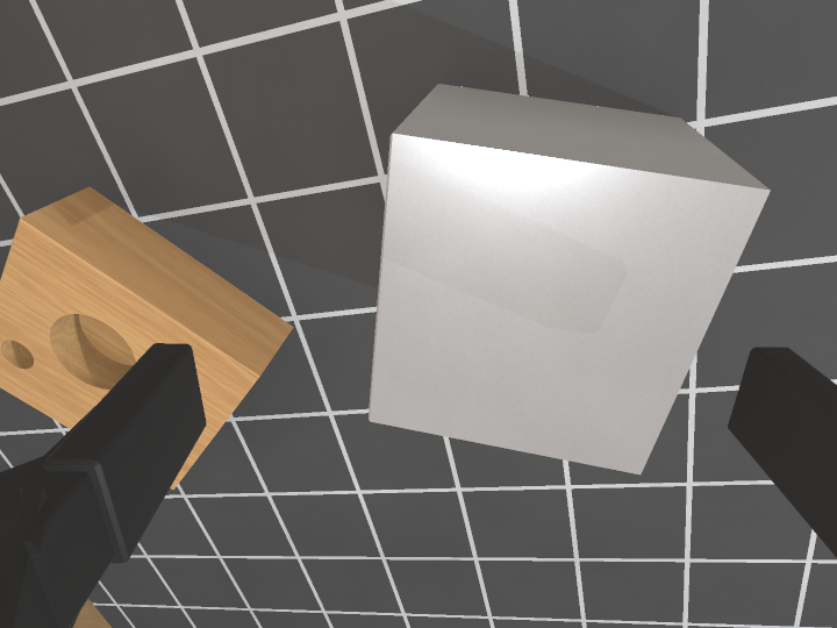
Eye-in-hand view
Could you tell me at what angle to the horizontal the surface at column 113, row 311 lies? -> roughly 0 deg
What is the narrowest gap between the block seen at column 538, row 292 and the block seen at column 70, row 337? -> roughly 49 mm
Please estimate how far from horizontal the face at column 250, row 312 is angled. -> roughly 90 deg
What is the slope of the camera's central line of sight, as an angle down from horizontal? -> roughly 58 deg
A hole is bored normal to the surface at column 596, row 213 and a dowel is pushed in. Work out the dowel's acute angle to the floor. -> roughly 90 deg
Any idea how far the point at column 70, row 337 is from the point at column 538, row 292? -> roughly 175 mm
